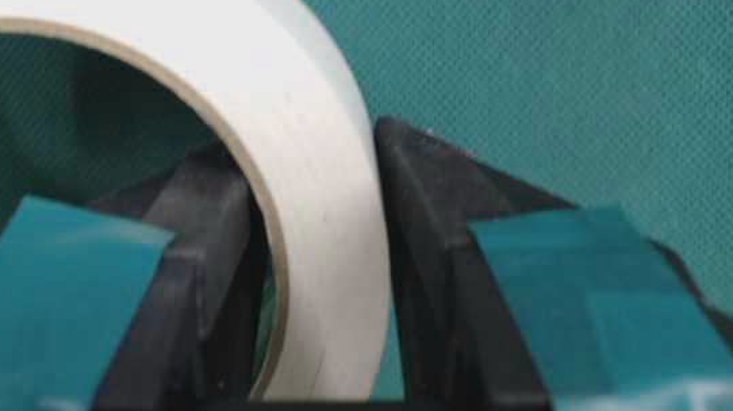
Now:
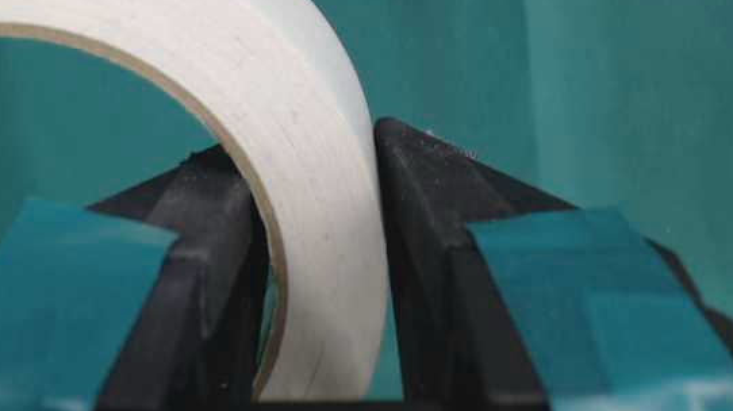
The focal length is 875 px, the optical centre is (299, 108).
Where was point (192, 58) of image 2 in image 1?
moved
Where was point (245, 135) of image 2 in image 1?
moved
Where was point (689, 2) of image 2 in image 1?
out of view
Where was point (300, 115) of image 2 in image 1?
moved
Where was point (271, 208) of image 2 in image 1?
moved
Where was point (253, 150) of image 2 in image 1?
moved
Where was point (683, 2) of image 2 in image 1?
out of view
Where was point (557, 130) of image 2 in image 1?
out of view
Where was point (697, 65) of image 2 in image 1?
out of view
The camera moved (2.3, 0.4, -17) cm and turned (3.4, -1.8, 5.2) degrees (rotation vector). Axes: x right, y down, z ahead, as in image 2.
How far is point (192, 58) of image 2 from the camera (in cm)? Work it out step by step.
Same point in image 1: it moved, so can't triangulate
Depth by eye ≈ 11.3 cm
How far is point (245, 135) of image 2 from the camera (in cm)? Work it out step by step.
Same point in image 1: it moved, so can't triangulate
Depth by eye ≈ 11.6 cm
